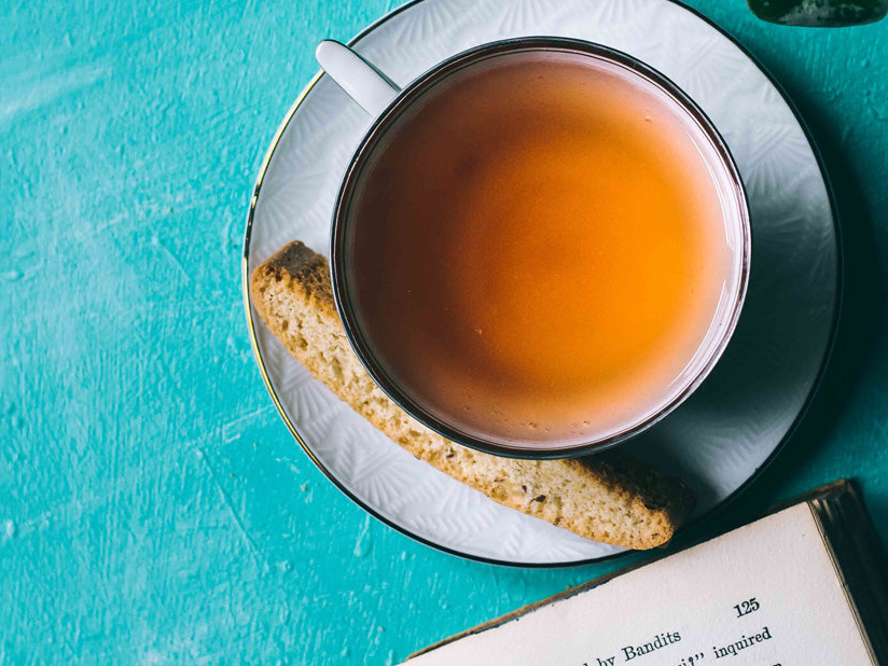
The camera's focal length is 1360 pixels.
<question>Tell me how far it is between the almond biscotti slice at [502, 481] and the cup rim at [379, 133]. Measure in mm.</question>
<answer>About 104 millimeters.</answer>
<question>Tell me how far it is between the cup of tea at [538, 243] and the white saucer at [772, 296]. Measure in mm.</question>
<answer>About 66 millimeters.</answer>
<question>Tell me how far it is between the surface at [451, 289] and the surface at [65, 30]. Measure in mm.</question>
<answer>About 154 millimeters.</answer>
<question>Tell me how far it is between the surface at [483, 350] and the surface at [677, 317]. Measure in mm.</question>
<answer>About 49 millimeters.</answer>
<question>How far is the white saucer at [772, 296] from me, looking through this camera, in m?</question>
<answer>About 0.358 meters.</answer>
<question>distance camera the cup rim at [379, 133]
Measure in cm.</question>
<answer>About 32.3 centimeters.</answer>
